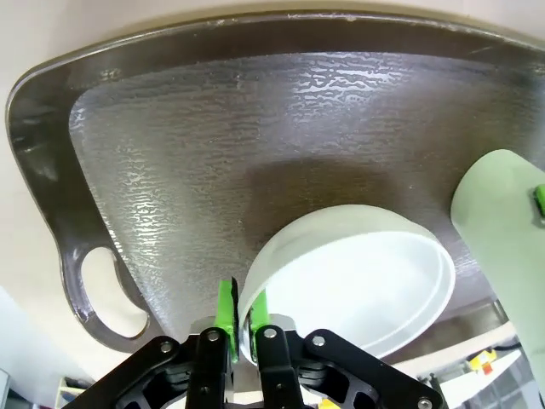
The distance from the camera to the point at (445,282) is 149 millimetres.
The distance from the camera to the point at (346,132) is 137 millimetres.
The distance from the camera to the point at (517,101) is 130 millimetres.
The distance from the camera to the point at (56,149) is 118 millimetres.
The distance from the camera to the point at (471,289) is 241 millimetres.
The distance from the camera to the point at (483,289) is 247 millimetres.
